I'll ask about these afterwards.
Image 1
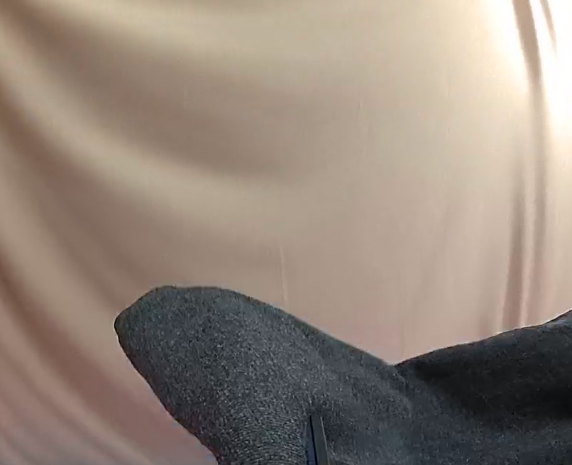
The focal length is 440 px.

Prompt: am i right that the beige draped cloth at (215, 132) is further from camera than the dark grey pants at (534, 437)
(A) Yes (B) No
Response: (A) Yes

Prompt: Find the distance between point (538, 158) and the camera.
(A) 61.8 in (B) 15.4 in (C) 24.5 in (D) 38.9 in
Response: (C) 24.5 in

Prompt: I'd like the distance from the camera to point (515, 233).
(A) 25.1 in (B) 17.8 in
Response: (A) 25.1 in

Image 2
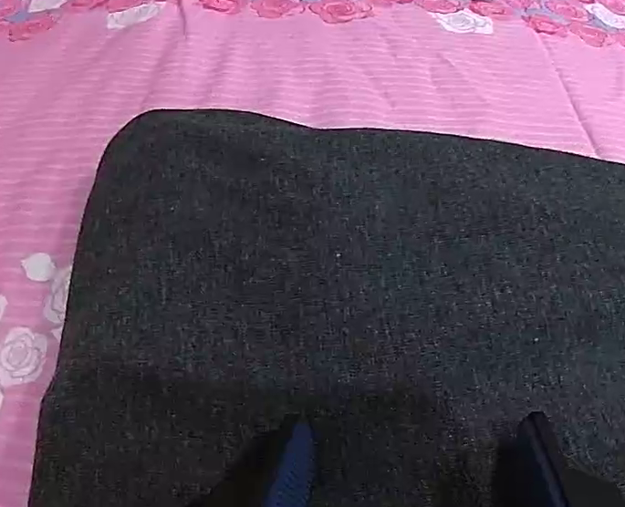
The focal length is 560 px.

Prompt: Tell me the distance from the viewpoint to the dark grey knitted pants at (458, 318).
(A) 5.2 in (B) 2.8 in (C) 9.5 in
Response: (A) 5.2 in

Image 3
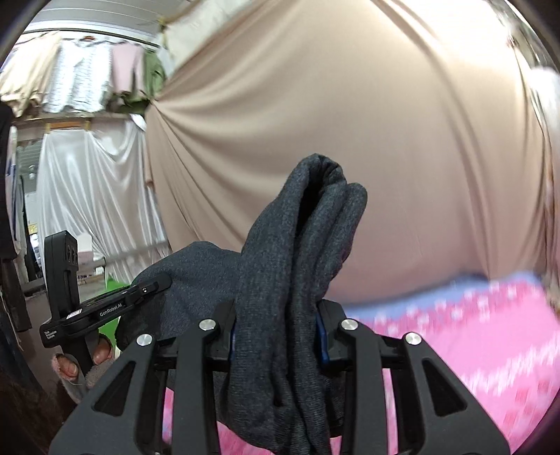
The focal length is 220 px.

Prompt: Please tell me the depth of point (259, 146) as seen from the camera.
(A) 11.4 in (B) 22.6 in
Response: (B) 22.6 in

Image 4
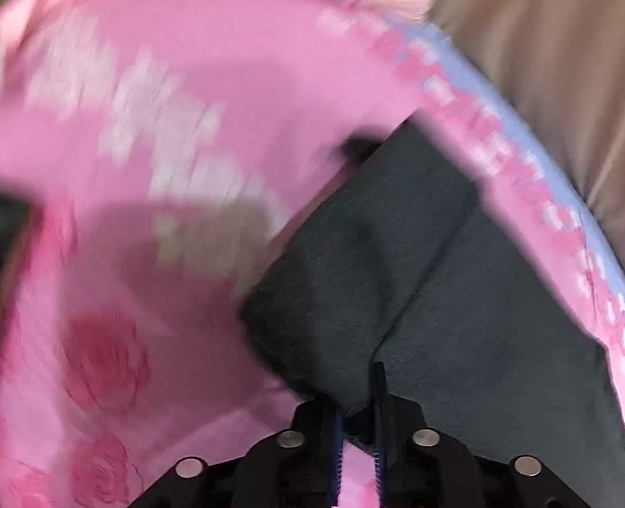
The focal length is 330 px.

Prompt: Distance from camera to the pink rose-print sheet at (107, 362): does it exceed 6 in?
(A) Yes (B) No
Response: (B) No

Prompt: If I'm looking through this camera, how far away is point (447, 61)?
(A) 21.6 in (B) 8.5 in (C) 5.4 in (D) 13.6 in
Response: (D) 13.6 in

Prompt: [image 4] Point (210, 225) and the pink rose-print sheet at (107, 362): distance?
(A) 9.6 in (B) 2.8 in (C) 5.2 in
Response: (B) 2.8 in

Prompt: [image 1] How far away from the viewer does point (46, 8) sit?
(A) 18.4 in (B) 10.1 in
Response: (A) 18.4 in

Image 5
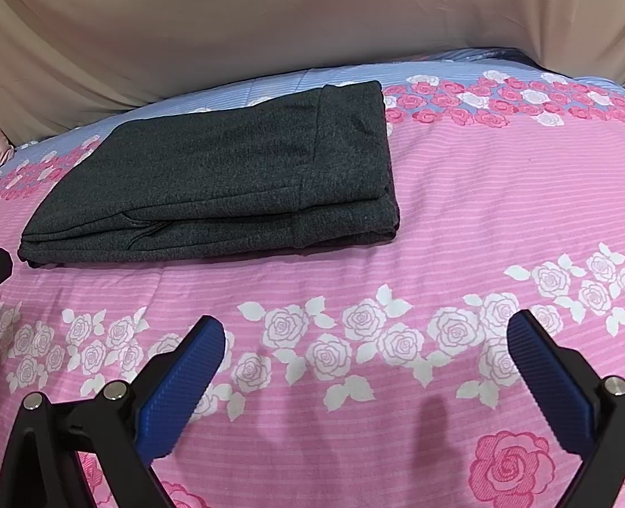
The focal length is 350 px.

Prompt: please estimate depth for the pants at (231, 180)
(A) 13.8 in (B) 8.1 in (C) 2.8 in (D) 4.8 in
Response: (B) 8.1 in

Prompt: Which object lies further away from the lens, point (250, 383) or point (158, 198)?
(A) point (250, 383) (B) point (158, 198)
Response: (B) point (158, 198)

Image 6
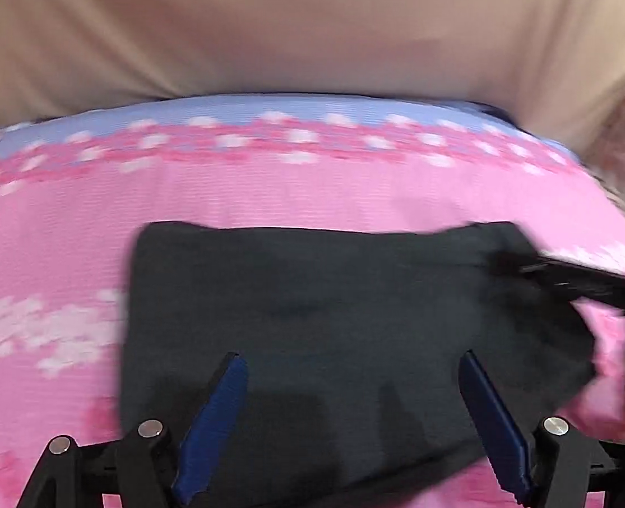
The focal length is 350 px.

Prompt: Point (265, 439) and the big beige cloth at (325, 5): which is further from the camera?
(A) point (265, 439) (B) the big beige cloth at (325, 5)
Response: (B) the big beige cloth at (325, 5)

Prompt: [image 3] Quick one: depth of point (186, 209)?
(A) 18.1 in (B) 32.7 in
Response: (B) 32.7 in

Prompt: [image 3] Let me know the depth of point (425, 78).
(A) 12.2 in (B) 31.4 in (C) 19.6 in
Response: (A) 12.2 in

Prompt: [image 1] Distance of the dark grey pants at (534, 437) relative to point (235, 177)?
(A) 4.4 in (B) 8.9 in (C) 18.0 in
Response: (C) 18.0 in

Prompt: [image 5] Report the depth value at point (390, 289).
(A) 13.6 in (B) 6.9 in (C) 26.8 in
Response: (B) 6.9 in

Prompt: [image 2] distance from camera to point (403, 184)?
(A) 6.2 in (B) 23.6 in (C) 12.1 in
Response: (A) 6.2 in

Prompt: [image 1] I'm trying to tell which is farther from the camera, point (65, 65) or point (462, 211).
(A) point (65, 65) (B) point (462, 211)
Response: (B) point (462, 211)

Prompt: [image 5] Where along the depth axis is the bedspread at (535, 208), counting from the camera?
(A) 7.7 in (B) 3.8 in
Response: (A) 7.7 in

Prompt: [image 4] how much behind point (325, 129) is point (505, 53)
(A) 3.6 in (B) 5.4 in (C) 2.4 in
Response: (B) 5.4 in

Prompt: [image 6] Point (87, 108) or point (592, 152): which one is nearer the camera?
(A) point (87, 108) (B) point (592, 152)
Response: (A) point (87, 108)

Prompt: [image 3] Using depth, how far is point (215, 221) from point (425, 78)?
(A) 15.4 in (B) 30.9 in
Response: (B) 30.9 in

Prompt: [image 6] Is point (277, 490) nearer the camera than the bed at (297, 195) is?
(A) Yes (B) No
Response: (A) Yes

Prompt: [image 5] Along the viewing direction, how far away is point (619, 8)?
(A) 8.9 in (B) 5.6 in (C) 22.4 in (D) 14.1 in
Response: (A) 8.9 in

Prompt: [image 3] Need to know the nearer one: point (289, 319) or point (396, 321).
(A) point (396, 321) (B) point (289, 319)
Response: (B) point (289, 319)

